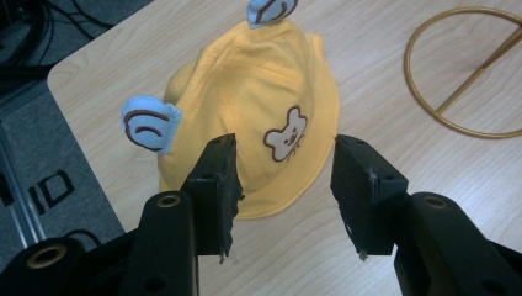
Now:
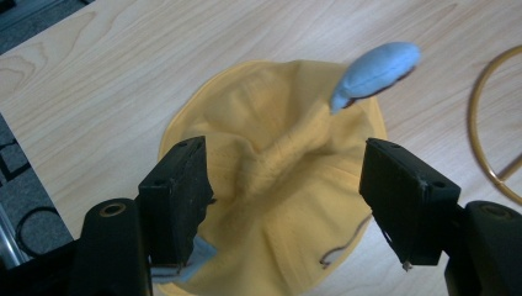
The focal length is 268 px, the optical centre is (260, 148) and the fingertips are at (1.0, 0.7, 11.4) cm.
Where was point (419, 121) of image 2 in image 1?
[364, 76]
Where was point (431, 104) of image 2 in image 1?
[373, 62]
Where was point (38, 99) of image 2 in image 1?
[80, 88]
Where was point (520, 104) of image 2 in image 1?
[447, 55]
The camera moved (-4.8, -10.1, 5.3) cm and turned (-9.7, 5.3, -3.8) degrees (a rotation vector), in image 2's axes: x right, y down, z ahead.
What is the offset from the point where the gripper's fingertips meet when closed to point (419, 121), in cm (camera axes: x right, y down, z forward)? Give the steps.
In image 1: (364, 76)
Lens distortion: small
Without the rotation = (364, 76) rotated by (9.7, -5.3, 3.8) degrees = (348, 35)
Disparity in y = 35 - 121 = -86 px
Pixels from centre = 35 - 148 = -113 px
Depth = (focal length · move down - pixels from centre · move ahead) / disparity = (268 · (-10.1) - (-113) · 5.3) / (-86) = (-2706.8 - (-598.9)) / (-86) = -2107.9 / (-86) = 24.5 cm
Right of the camera = (x - centre x) · depth / focal length = (419 - 260) · 24.5 / 268 = 14.5 cm
Down from the camera = (y - centre y) · depth / focal length = (121 - 148) · 24.5 / 268 = -2.5 cm
From the fingertips = (right, down, depth) - fingertips = (14.5, -2.5, 24.5) - (1.0, 0.7, 11.4) = (13.5, -3.2, 13.1) cm
Between the fingers? no
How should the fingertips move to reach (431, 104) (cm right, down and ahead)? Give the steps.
In image 1: (373, 62)
Lens distortion: small
Without the rotation = (373, 62) rotated by (9.7, -5.3, 3.8) degrees = (358, 20)
Disparity in y = 20 - 104 = -84 px
Pixels from centre = 20 - 148 = -128 px
Depth = (focal length · move down - pixels from centre · move ahead) / disparity = (268 · (-10.1) - (-128) · 5.3) / (-84) = (-2706.8 - (-678.4)) / (-84) = -2028.4 / (-84) = 24.1 cm
Right of the camera = (x - centre x) · depth / focal length = (431 - 260) · 24.1 / 268 = 15.4 cm
Down from the camera = (y - centre y) · depth / focal length = (104 - 148) · 24.1 / 268 = -4.0 cm
From the fingertips = (right, down, depth) - fingertips = (15.4, -4.0, 24.1) - (1.0, 0.7, 11.4) = (14.4, -4.7, 12.7) cm
Between the fingers? no
